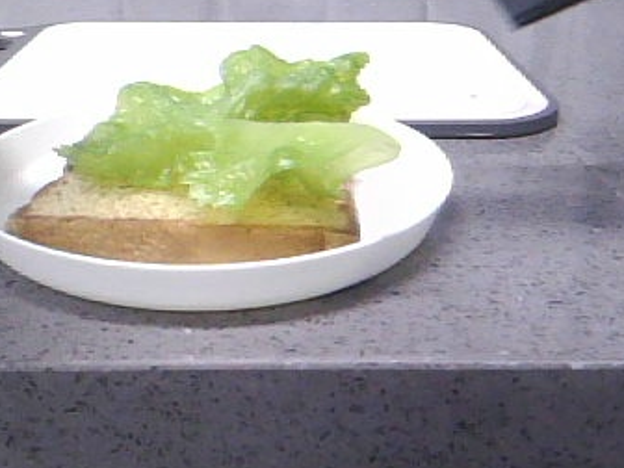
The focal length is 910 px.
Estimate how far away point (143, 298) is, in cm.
27.3
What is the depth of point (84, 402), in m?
0.262
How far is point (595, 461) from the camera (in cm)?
27.2
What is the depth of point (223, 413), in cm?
26.5
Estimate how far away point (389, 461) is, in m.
0.271
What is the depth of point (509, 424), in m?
0.267
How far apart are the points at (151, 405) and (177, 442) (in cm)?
1.5
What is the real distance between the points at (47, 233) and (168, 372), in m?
0.069
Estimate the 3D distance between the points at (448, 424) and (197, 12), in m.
0.654
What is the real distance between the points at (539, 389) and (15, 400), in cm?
15.0
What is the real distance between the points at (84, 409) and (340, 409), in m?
0.074
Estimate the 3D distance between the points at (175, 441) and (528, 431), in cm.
10.4
